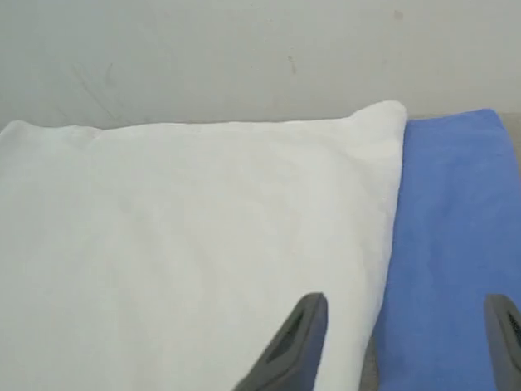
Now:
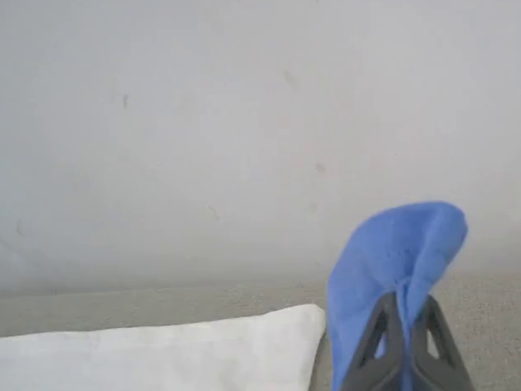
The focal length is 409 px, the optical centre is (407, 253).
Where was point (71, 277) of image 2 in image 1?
hidden
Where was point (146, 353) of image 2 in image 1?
[247, 133]
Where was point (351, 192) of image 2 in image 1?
[424, 42]
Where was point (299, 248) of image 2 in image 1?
[366, 108]
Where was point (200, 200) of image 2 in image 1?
[284, 44]
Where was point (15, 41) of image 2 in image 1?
out of view
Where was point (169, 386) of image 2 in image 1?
[272, 148]
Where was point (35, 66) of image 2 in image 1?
out of view
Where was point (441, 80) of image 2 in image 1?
out of view
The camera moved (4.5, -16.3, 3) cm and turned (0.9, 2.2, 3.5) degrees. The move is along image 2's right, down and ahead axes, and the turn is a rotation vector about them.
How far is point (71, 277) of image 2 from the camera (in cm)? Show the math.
Match in image 1: hidden, so can't triangulate
Depth ~ 50.0 cm
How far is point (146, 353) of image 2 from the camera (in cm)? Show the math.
Match in image 1: (247, 133)
Lens distortion: small
With the camera's turn undone = (247, 133) rotated by (-0.9, -2.2, -3.5) degrees = (222, 149)
Parallax in y = 149 - 353 = -204 px
Pixels from centre = 149 - 253 = -104 px
Depth = (focal length * move down - pixels from centre * move ahead) / parallax = (409 * (-16.3) - (-104) * 3) / (-204) = (-6666.7 - (-312)) / (-204) = -6354.7 / (-204) = 31.2 cm
